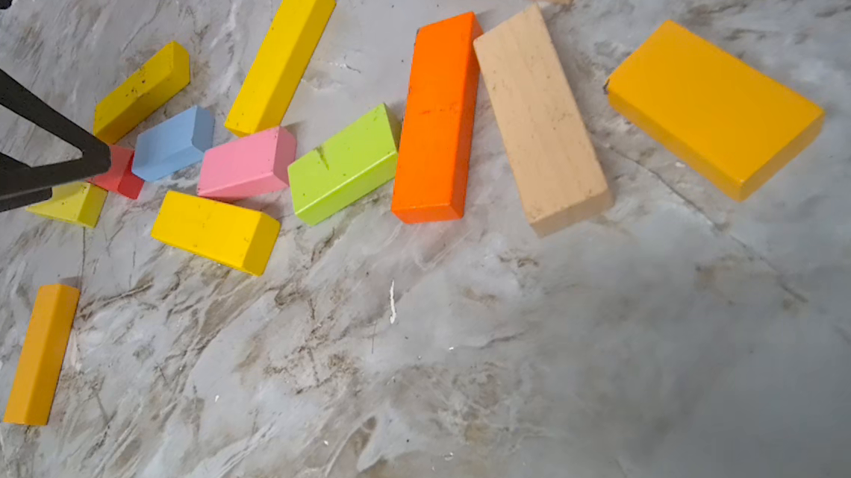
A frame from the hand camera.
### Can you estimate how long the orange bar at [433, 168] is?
Approximately 9.1 cm

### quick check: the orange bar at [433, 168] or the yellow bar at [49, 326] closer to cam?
The orange bar

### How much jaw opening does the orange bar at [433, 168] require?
Approximately 3.1 cm

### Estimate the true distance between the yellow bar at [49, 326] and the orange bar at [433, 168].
Approximately 28.8 cm

